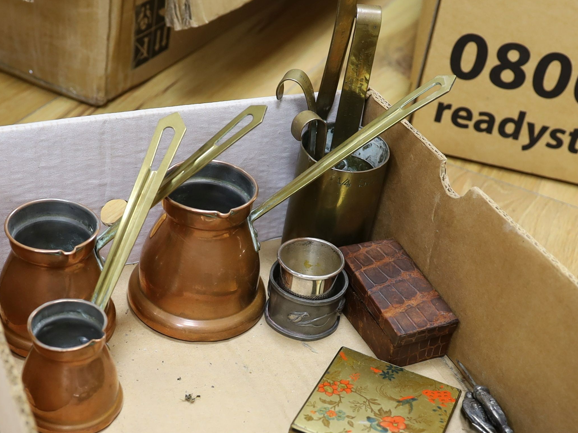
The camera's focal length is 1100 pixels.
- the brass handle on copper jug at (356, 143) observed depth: 65.6 centimeters
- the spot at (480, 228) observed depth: 64.8 centimeters
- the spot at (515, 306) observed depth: 62.7 centimeters
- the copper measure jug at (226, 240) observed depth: 64.7 centimeters
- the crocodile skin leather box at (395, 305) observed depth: 66.8 centimeters
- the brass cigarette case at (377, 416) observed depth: 61.8 centimeters
